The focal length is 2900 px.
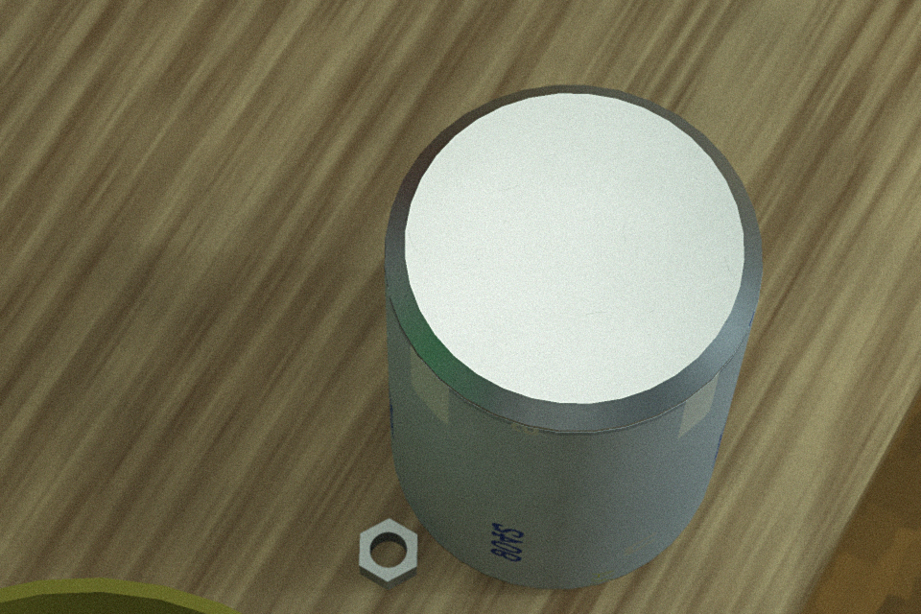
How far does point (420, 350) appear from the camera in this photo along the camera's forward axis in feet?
1.827

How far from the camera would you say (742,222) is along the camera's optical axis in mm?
565

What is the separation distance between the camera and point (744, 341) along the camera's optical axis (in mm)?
566

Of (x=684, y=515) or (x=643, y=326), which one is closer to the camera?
(x=643, y=326)

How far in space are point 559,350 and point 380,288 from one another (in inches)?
5.14

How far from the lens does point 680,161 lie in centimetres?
56.9

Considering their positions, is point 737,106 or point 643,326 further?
point 737,106

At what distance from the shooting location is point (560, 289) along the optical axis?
55.9 centimetres

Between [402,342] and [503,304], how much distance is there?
2.3 centimetres

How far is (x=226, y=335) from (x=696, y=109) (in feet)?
0.412

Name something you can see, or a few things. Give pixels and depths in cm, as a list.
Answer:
- nut (386, 535): 65.0 cm

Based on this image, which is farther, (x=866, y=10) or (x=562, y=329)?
(x=866, y=10)

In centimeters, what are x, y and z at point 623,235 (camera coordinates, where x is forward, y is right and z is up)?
(56.3, 3.2, 1.4)

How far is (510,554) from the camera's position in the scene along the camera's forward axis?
62.6cm

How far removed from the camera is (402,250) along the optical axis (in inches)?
22.13

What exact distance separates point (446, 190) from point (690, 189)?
4.8 centimetres

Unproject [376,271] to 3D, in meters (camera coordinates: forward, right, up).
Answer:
(0.680, -0.020, 0.008)

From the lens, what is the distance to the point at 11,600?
58.5 centimetres
